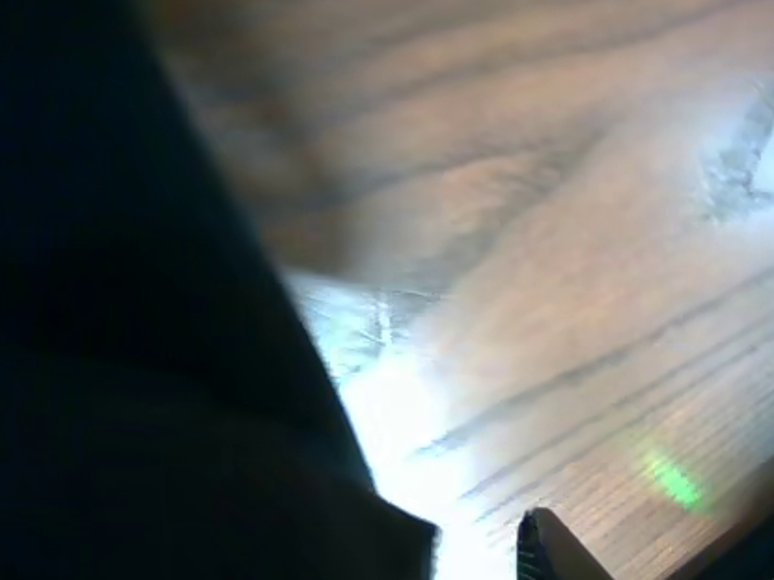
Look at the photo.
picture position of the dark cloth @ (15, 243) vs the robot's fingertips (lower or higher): Higher.
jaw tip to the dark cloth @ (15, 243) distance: 7 cm.
